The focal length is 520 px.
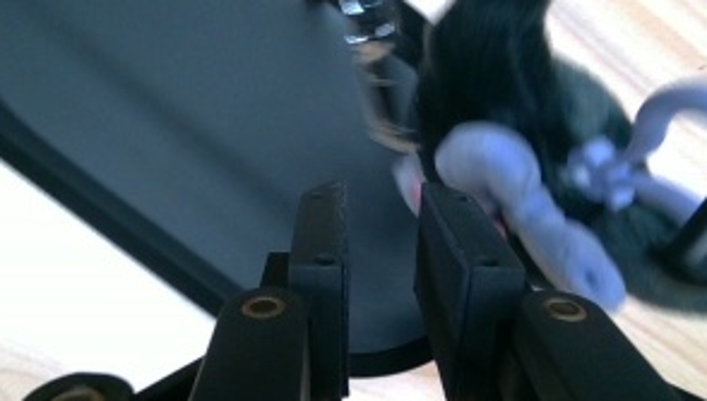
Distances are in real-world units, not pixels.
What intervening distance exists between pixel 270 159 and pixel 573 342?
0.194m

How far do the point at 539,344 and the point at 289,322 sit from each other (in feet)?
0.104

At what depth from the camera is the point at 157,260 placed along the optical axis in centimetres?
24.1

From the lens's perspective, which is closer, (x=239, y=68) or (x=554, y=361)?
(x=554, y=361)

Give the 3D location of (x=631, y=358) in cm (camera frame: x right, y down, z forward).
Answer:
(3.3, 1.9, 6.2)

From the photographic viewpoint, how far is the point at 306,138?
245mm

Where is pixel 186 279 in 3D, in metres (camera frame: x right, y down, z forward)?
(-0.078, 0.037, 0.242)

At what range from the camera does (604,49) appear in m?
0.259

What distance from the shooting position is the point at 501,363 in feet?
0.253

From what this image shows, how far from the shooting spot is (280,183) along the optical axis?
24.5 centimetres

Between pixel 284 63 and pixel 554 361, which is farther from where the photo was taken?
pixel 284 63

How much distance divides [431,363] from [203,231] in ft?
0.415

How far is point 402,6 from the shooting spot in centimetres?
25.0

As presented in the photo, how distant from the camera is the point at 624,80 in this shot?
0.260 m

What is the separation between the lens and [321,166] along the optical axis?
0.807 feet

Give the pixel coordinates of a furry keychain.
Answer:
[506,123]

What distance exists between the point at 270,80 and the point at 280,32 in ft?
0.074

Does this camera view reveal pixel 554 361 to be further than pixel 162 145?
No
